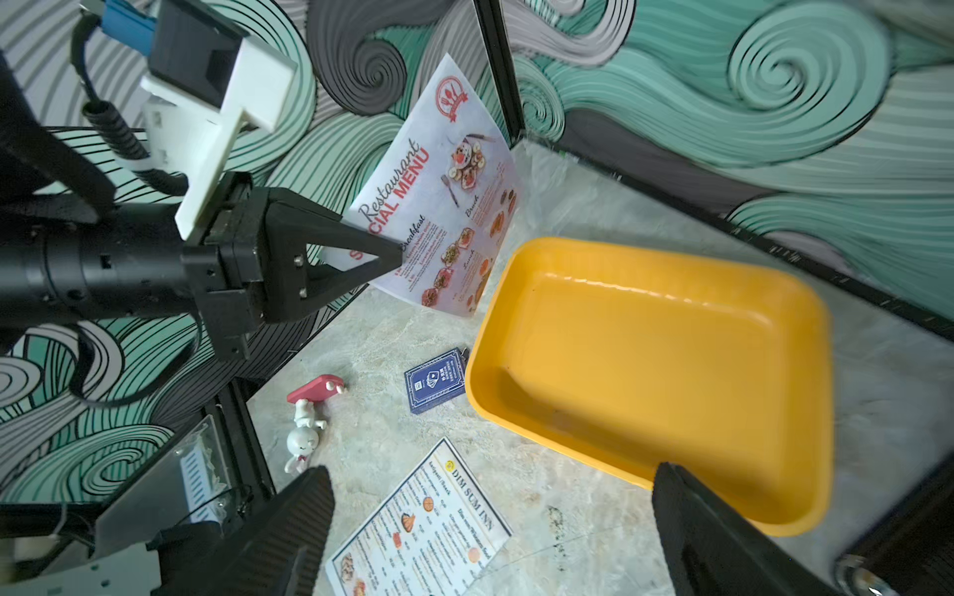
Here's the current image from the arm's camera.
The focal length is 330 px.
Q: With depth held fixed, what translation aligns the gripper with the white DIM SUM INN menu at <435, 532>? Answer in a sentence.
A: Aligning the claw with the white DIM SUM INN menu at <435, 532> in the gripper's own frame takes 0.064m left and 0.335m down.
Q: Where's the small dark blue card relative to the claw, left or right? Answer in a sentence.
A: Relative to the gripper, the small dark blue card is on the left.
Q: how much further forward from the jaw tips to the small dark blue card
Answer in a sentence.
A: Projected onto the approach axis, the distance from the fingertips to the small dark blue card comes to 0.318m.
